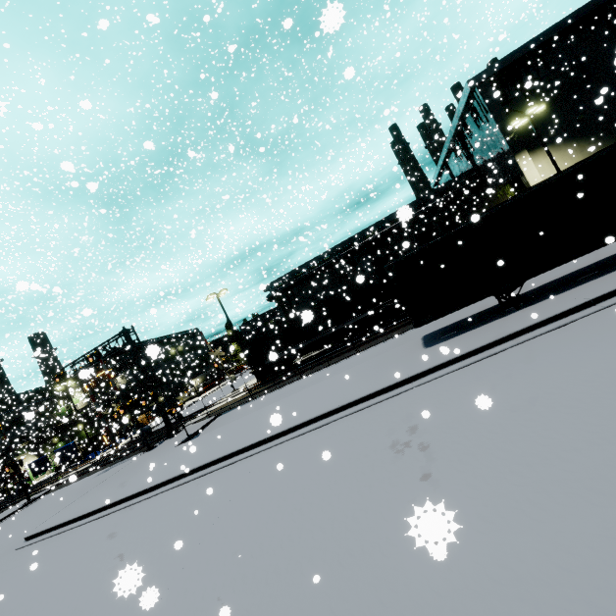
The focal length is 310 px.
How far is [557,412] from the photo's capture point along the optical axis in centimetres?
529

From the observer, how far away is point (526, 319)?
9.94m

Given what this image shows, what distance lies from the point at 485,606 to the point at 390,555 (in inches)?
51.7

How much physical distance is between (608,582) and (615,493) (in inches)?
44.0

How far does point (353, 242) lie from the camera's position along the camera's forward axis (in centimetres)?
4176

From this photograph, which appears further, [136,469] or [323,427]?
[136,469]

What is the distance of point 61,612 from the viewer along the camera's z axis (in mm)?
6914

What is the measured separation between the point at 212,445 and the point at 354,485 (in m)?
9.91

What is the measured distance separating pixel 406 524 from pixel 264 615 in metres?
2.26

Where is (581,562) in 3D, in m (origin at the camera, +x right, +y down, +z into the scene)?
(2.62, 2.44, 3.02)

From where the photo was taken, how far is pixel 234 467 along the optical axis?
10.7m

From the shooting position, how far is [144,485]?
43.4 ft

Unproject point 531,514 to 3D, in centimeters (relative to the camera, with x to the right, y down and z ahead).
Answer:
(266, 247, 375)

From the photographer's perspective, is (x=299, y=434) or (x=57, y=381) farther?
(x=57, y=381)

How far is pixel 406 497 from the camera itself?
5.07 m

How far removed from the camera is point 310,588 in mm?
4267

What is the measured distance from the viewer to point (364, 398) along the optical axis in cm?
1038

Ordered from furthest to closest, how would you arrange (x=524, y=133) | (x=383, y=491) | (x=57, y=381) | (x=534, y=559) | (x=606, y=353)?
(x=524, y=133), (x=57, y=381), (x=606, y=353), (x=383, y=491), (x=534, y=559)

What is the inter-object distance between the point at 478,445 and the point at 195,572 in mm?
5710

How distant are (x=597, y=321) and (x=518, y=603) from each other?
25.4 feet

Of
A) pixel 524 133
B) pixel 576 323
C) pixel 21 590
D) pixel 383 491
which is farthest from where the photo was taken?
pixel 524 133

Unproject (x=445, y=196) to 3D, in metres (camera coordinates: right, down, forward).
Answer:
(16.30, -13.14, 37.09)

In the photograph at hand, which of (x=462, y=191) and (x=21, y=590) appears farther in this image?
(x=462, y=191)
